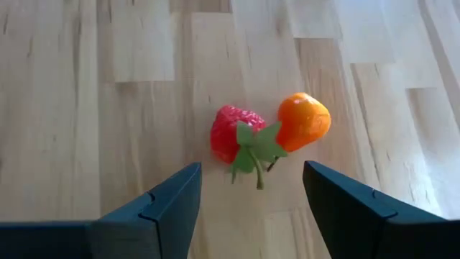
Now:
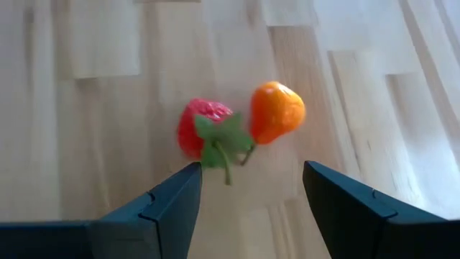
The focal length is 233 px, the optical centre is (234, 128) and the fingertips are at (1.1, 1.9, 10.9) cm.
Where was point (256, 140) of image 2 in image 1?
[284, 148]
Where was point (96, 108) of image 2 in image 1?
[134, 111]
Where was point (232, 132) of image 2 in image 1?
[265, 140]
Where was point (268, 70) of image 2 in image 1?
[294, 80]
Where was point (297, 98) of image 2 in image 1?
[324, 110]
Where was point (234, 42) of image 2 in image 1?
[263, 53]
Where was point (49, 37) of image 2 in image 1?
[94, 43]
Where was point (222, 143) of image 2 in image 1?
[254, 150]
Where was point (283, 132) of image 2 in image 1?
[309, 141]
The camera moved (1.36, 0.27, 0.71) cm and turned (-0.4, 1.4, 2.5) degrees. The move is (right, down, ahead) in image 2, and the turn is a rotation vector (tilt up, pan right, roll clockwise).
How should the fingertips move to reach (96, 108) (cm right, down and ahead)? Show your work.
In image 1: (134, 111)
Lens distortion: small
Corrected for the turn = (134, 111) rotated by (0.4, -1.4, -2.5) degrees = (126, 114)
Shift in x = 126 - 96 = 30 px
Pixels from centre = 126 - 234 = -108 px
Depth = (focal length * move right - pixels from centre * move ahead) / shift = (233 * 1.36 - (-108) * 0.71) / 30 = (316.88 - (-76.68)) / 30 = 393.56 / 30 = 13.1 cm
Right of the camera = (x - centre x) * depth / focal length = (96 - 234) * 13.1 / 233 = -7.8 cm
Down from the camera = (y - centre y) * depth / focal length = (108 - 128) * 13.1 / 233 = -1.1 cm
From the fingertips = (right, down, depth) - fingertips = (-7.8, -1.1, 13.1) - (1.1, 1.9, 10.9) = (-8.9, -3.0, 2.2) cm
Between the fingers? no
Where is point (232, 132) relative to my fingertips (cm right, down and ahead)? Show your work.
In image 1: (265, 140)
Lens distortion: small
Corrected for the turn = (265, 140) rotated by (0.4, -1.4, -2.5) degrees = (260, 137)
Shift in x = 260 - 232 = 28 px
Pixels from centre = 260 - 234 = 26 px
Depth = (focal length * move right - pixels from centre * move ahead) / shift = (233 * 1.36 - 26 * 0.71) / 28 = (316.88 - 18.46) / 28 = 298.42 / 28 = 10.7 cm
Right of the camera = (x - centre x) * depth / focal length = (232 - 234) * 10.7 / 233 = -0.1 cm
Down from the camera = (y - centre y) * depth / focal length = (132 - 128) * 10.7 / 233 = 0.2 cm
From the fingertips = (right, down, depth) - fingertips = (-0.1, 0.2, 10.7) - (1.1, 1.9, 10.9) = (-1.2, -1.7, -0.2) cm
Between the fingers? maybe
